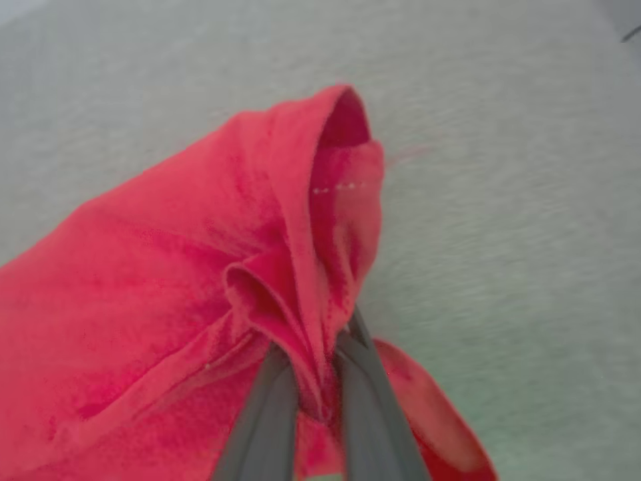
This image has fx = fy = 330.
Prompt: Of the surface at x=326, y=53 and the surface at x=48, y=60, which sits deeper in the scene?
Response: the surface at x=48, y=60

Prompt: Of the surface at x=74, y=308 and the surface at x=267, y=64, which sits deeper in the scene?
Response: the surface at x=267, y=64

